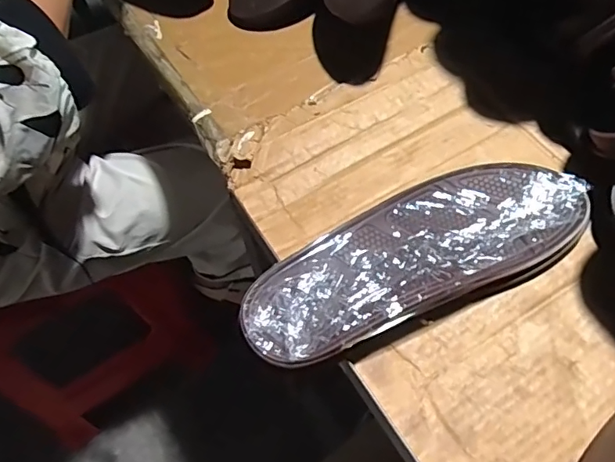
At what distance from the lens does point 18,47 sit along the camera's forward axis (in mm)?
407

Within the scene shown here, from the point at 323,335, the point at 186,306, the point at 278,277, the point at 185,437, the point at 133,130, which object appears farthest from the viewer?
the point at 185,437

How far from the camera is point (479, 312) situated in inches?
14.33

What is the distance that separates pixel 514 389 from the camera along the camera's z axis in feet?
1.093

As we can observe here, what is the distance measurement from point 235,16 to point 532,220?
36.4 centimetres

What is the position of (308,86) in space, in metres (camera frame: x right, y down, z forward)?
(0.001, -0.138, 0.482)

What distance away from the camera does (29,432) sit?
1.008m

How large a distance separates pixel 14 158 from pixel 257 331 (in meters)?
0.273

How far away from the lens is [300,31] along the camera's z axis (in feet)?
1.739

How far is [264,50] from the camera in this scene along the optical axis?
52.0cm

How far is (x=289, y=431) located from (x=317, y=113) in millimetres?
928

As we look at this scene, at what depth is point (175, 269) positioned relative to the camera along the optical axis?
94.5cm

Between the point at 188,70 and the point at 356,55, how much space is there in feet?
0.556

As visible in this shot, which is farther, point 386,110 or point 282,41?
point 282,41

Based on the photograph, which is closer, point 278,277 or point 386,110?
point 278,277

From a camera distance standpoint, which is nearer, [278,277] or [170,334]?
[278,277]

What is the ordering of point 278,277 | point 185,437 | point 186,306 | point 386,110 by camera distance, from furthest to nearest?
point 185,437 → point 186,306 → point 386,110 → point 278,277

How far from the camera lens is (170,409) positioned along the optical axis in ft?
3.591

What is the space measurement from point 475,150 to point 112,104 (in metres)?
0.601

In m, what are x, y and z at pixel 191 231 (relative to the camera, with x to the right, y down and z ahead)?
(-0.155, 0.001, 0.673)

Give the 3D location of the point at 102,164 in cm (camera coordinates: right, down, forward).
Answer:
(-26.9, -8.7, 66.2)

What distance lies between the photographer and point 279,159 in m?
0.441

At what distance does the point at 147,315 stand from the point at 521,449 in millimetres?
788
